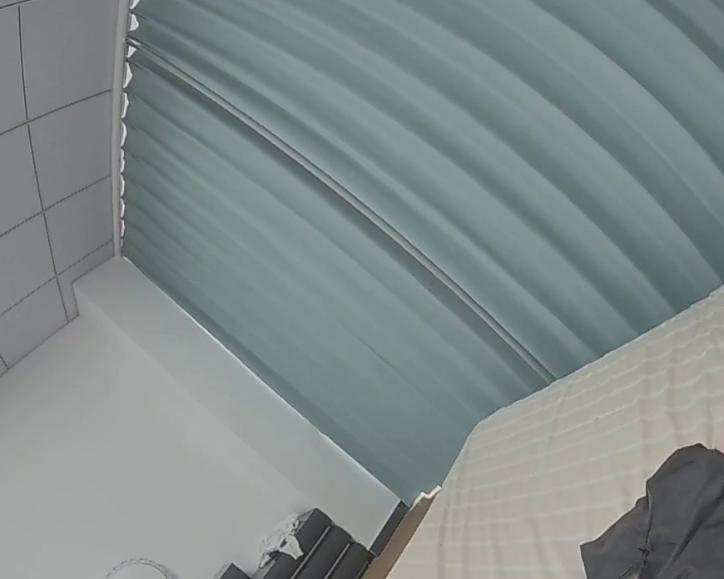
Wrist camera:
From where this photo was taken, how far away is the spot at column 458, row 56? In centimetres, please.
136.6 cm.
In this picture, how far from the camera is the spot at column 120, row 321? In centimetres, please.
Around 285.3 cm.
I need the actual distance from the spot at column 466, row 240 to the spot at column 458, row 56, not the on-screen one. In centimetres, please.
My estimate is 65.6 cm.
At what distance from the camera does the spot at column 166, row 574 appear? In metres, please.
Estimated at 2.211 m.
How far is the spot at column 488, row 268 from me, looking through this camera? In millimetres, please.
About 1684 mm.
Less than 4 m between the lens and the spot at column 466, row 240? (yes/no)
Yes
